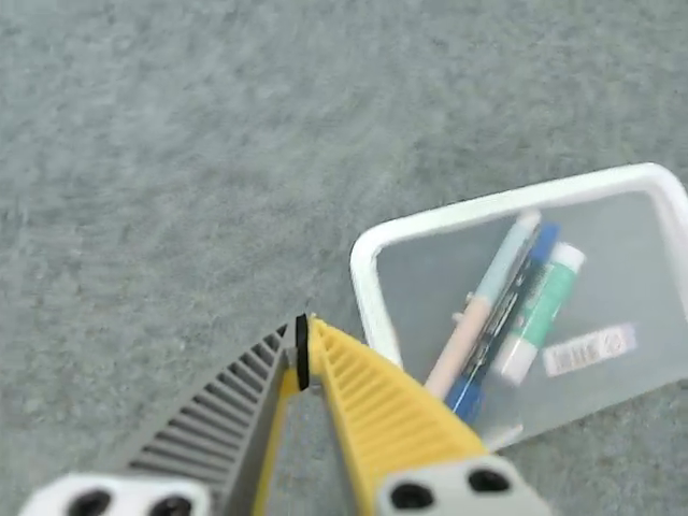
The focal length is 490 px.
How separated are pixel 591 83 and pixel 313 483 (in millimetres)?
289

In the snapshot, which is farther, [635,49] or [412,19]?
[635,49]

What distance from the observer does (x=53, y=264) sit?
220 mm

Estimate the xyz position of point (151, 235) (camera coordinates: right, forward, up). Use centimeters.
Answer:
(-8.7, 23.2, 0.9)

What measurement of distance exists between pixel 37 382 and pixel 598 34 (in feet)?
1.230

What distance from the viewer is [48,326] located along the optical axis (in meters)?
0.216

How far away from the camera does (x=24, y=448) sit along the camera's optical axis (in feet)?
0.680

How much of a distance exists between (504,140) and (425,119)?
0.168 ft

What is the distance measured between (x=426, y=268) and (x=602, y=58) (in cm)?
18.9

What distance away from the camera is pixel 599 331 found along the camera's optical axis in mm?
288

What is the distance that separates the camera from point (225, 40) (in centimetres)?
25.4

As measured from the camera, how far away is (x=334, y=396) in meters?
0.101

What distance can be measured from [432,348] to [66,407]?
0.577 feet

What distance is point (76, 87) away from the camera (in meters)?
0.233

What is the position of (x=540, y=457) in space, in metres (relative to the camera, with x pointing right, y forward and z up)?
(0.113, 0.269, -0.112)

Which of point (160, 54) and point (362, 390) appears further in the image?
point (160, 54)

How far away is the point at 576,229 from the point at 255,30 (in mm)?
216

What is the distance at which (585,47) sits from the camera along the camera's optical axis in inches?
12.36

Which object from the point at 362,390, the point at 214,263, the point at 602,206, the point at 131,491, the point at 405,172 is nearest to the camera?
the point at 131,491

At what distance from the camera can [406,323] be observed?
0.258m

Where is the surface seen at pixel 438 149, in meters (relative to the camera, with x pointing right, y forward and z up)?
(0.059, 0.276, 0.059)

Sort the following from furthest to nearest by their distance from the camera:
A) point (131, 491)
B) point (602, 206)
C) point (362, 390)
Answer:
point (602, 206)
point (362, 390)
point (131, 491)

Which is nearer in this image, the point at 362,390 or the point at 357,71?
the point at 362,390
